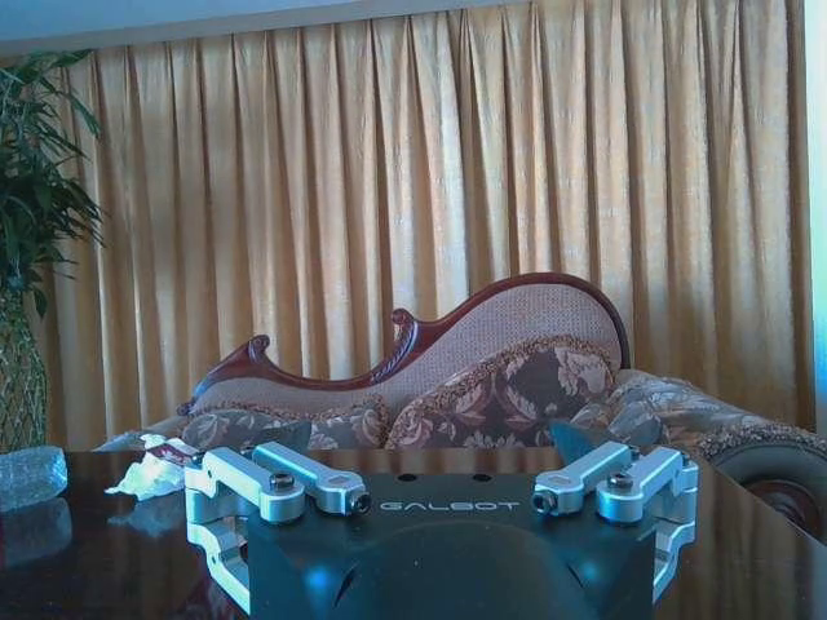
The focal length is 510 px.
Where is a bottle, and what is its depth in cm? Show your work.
Pixel: (27, 474)
Endpoints: (24, 450), (37, 503)
Apparent size = √((37 − 24)² + (503 − 450)²) = 55 px
Physical size ≈ 6.1 cm
Depth = focal length × physical size ÷ apparent size = 510 × 6.1 ÷ 55 = 56.6 cm
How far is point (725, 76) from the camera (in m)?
2.26
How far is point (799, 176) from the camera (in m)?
2.20
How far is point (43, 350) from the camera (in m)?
2.58
